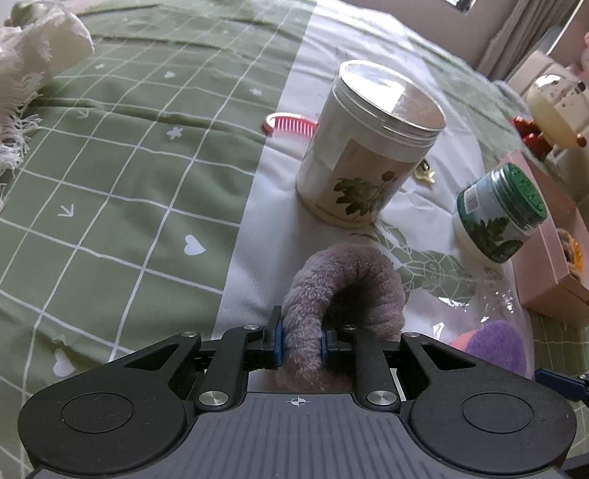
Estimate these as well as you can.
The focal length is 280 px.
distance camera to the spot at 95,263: 140 millimetres
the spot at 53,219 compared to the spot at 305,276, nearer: the spot at 305,276
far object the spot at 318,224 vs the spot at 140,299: the spot at 318,224
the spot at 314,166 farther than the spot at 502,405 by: 142 millimetres
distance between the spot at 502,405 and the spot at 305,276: 89 millimetres
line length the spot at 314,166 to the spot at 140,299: 137 millimetres
